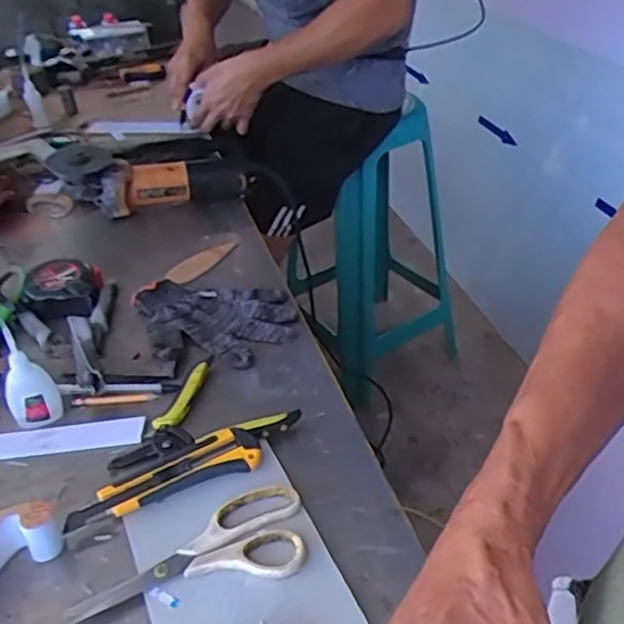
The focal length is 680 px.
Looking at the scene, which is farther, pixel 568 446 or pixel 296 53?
pixel 296 53

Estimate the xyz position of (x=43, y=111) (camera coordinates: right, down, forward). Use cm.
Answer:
(-48.1, -35.9, 124.5)

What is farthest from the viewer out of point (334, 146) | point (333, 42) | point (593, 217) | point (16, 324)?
point (593, 217)

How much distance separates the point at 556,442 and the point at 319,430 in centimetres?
34.4

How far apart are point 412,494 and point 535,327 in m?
0.79

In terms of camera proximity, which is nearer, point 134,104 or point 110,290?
point 110,290

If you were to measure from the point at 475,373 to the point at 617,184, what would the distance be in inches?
28.30

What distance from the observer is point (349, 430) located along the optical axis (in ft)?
2.13

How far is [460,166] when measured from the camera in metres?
1.86

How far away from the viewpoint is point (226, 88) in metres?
1.14

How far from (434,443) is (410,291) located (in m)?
0.63

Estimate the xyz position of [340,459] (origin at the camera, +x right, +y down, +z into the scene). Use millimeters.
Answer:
(26, 135, 620)

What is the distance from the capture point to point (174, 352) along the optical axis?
72.9 centimetres

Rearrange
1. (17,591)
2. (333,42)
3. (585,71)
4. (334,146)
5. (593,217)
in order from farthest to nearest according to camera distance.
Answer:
1. (593,217)
2. (585,71)
3. (334,146)
4. (333,42)
5. (17,591)

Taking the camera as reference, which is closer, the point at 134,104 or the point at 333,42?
the point at 333,42

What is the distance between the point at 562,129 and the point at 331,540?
5.610 feet

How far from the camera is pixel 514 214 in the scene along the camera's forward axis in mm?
1960

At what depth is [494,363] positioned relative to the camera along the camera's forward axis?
192.6cm

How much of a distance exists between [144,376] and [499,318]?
58.75 inches

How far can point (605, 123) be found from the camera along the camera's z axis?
1.94 metres

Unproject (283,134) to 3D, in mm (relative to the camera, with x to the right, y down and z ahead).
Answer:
(-49, -306, 1185)

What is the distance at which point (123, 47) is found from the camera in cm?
163.9

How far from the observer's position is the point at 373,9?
1.08m
